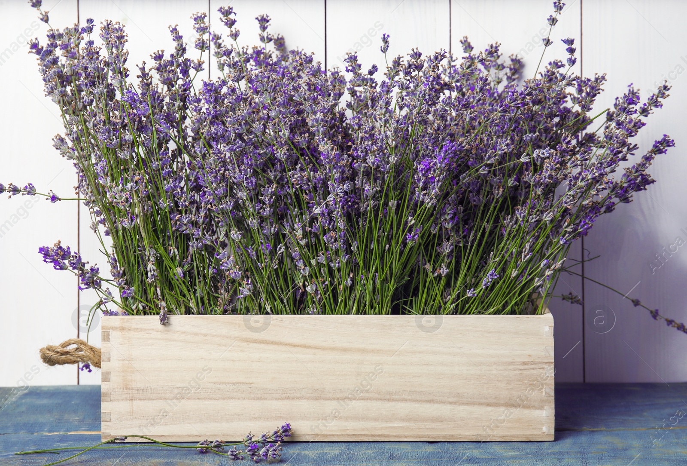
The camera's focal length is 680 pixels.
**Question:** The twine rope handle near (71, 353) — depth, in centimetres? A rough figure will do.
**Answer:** around 61cm

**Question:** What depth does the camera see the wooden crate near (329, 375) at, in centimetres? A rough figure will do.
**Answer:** around 53cm

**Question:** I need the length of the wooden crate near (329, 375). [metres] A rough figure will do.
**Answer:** around 0.35m

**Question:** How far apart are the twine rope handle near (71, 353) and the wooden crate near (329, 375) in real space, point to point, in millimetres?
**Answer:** around 248mm

